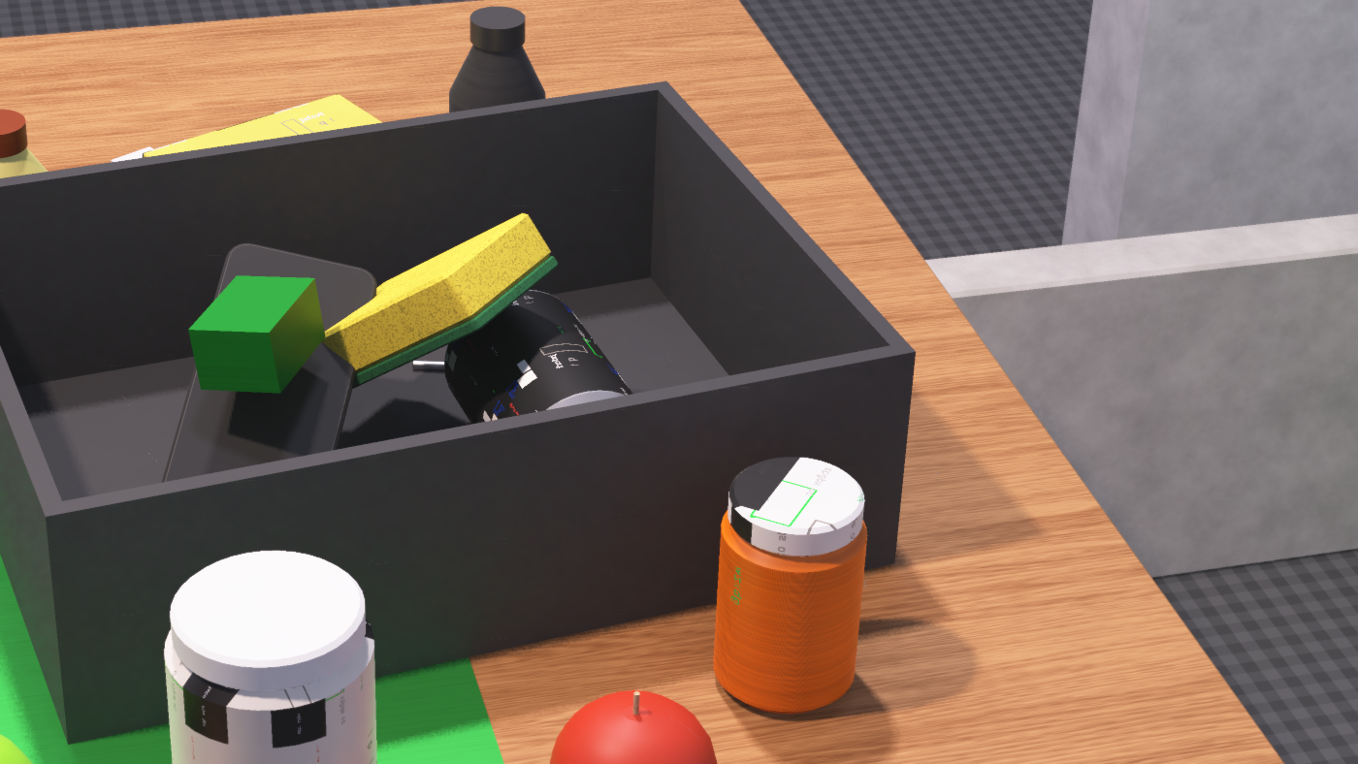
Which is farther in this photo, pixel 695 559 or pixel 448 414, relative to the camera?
pixel 448 414

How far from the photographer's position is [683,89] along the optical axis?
5.806ft

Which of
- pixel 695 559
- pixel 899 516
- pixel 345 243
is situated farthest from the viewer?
pixel 345 243

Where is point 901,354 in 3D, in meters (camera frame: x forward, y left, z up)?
(1.267, -0.102, 0.013)

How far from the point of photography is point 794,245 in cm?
135.6

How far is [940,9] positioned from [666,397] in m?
2.886

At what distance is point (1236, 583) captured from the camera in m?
2.838

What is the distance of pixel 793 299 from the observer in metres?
1.369

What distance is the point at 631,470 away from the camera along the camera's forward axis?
4.066 feet

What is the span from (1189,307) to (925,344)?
1208 mm

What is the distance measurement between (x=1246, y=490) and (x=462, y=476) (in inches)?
68.51

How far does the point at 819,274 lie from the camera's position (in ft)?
4.379

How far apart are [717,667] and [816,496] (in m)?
0.098

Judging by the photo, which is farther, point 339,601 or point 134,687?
point 134,687

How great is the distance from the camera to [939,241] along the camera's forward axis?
3433 millimetres

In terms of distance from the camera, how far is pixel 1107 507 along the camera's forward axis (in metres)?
2.768

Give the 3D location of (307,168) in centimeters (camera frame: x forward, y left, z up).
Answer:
(143.2, 19.3, 11.1)
